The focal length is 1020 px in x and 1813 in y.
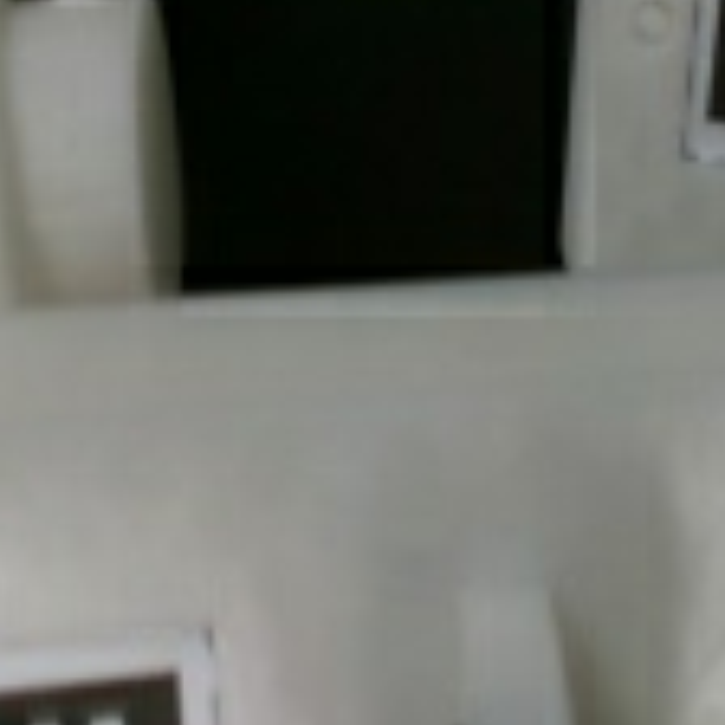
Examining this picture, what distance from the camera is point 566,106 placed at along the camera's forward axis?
0.447ft

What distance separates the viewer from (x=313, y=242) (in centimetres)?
14.1

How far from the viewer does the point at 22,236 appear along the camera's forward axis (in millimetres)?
100

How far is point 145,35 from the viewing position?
0.343 feet

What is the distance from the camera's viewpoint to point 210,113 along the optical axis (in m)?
0.137

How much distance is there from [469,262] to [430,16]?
20mm

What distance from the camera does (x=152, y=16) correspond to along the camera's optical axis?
107 mm

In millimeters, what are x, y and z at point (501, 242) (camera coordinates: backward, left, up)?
(-140, -19, 9)

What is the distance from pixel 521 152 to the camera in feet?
0.451

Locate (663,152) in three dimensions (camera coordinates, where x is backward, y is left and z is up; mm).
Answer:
(-125, -38, 15)

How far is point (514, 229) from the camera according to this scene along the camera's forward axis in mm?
140

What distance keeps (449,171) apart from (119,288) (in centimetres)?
5.2

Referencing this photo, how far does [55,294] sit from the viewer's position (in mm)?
102

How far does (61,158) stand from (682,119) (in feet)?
0.239

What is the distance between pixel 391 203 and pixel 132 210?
0.154ft

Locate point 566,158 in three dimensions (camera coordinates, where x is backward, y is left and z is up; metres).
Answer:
(-0.136, -0.027, 0.015)
